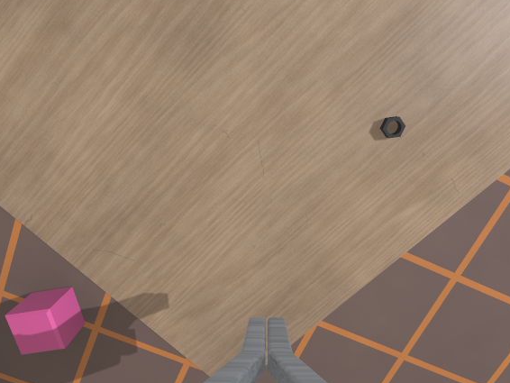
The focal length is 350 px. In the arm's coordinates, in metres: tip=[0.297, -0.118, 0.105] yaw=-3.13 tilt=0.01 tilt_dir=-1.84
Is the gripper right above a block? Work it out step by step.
Block: at (46, 321)
Where the gripper would land: (267, 262)
Gap right in the image ≈ -0.114 m
Gap up in the image ≈ -0.023 m
Image right, in the arm's axes = (cos(yaw), sin(yaw)) = (cos(-3.13), sin(-3.13)) = (-1.000, -0.012)
Image up, in the arm's axes = (-sin(yaw), cos(yaw)) = (0.012, -1.000)
Move = gap right × image right + gap up × image up = -0.114 × (-1.000, -0.012) + (-0.023) × (0.012, -1.000) = (0.114, 0.024) m
New position = tip + move = (0.297, -0.118) + (0.114, 0.024) = (0.411, -0.094) m
Distance to move = √(0.114² + 0.024²) = 0.116 m
Lined up (within 0.02 m)? 0.116 ≥ 0.02, so no
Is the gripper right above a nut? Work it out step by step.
Nut: at (399, 127)
Where the gripper would land: (267, 262)
Gap right in the image ≈ 0.065 m
Gap up in the image ≈ 0.075 m
Image right, in the arm's axes = (cos(yaw), sin(yaw)) = (cos(-3.13), sin(-3.13)) = (-1.000, -0.012)
Image up, in the arm's axes = (-sin(yaw), cos(yaw)) = (0.012, -1.000)
Move = gap right × image right + gap up × image up = 0.065 × (-1.000, -0.012) + 0.075 × (0.012, -1.000) = (-0.064, -0.076) m
New position = tip + move = (0.297, -0.118) + (-0.064, -0.076) = (0.233, -0.194) m
Distance to move = √((-0.064)² + (-0.076)²) = 0.099 m
Lined up (within 0.02 m)? 0.099 ≥ 0.02, so no
